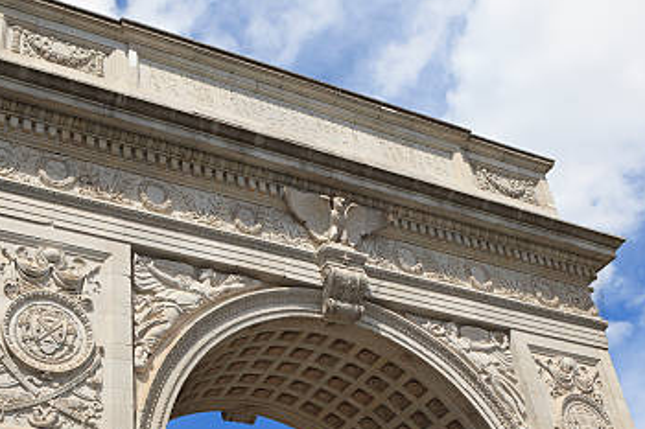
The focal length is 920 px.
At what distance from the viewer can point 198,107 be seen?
18.8 meters

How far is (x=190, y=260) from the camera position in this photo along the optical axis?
16.3m

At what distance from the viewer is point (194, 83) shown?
19.1m

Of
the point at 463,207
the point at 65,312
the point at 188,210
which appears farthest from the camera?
the point at 463,207

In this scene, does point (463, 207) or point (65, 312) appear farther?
point (463, 207)

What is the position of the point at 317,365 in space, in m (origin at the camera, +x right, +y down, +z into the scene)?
(-0.10, 3.13, 19.08)

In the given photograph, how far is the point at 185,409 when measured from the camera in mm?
19365

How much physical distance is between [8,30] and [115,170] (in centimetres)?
353

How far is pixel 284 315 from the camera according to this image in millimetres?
16974

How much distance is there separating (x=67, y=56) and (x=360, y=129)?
690 centimetres

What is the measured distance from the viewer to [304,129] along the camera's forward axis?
20183 mm

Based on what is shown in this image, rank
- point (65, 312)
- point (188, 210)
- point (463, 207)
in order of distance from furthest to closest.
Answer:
point (463, 207), point (188, 210), point (65, 312)

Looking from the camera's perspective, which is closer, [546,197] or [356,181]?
[356,181]

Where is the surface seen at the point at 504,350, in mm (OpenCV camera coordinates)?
(3744, 2825, 19340)

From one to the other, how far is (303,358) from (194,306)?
3.72 metres

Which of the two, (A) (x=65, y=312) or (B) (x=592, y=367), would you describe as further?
(B) (x=592, y=367)

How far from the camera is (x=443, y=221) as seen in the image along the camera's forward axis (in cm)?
2005

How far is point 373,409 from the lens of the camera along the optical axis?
19.8m

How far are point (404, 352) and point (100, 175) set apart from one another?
675 cm

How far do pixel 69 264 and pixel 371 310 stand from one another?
607cm

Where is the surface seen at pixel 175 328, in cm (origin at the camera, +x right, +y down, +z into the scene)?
(-247, 193, 1540)

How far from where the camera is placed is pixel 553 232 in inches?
843

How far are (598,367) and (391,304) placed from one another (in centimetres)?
549
